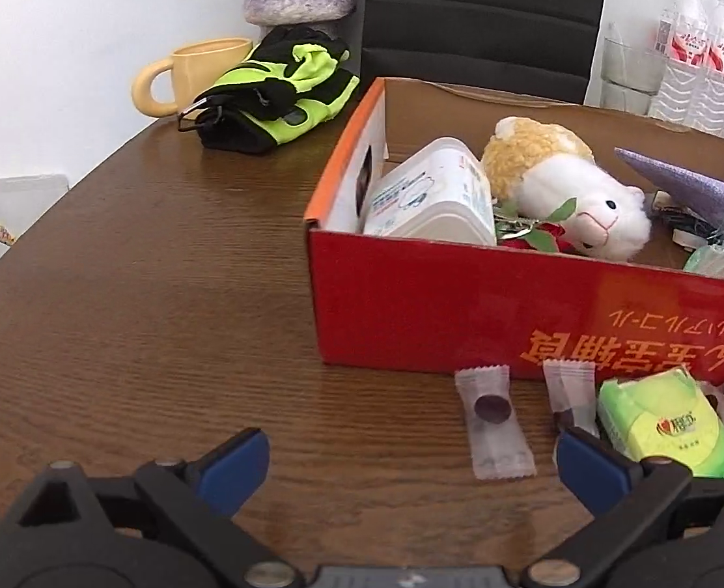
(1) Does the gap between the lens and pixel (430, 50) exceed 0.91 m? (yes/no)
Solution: no
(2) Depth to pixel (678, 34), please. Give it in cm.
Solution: About 44.8 cm from the camera.
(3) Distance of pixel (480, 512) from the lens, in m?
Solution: About 0.158 m from the camera.
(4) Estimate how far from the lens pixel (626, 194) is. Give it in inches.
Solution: Maybe 9.9 in.
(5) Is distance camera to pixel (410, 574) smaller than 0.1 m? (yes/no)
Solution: yes
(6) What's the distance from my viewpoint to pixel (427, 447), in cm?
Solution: It's 18.1 cm away.
